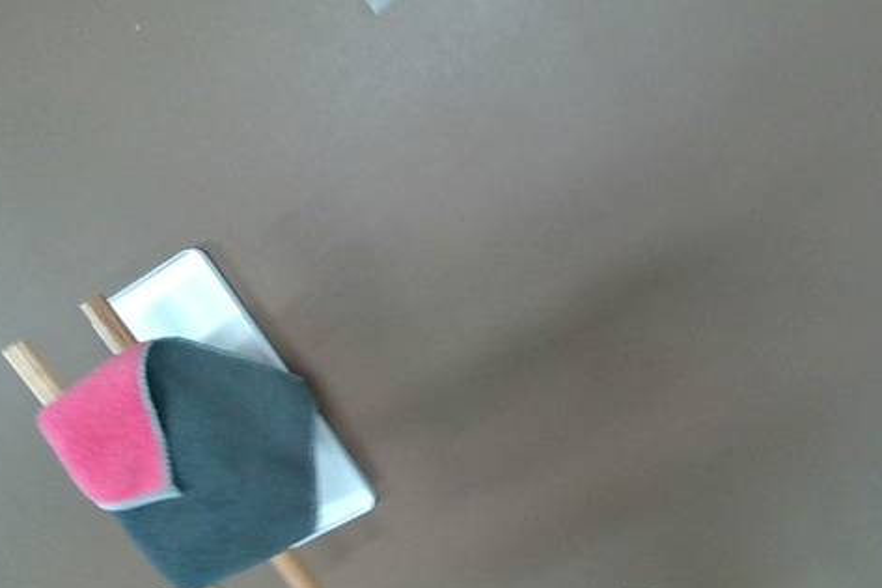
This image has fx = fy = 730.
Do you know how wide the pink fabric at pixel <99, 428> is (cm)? 6.4 cm
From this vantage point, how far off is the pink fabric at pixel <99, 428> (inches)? 16.2 in
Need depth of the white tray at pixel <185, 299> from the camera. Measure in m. 0.527 m
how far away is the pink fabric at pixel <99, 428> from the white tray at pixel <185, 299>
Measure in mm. 140 mm
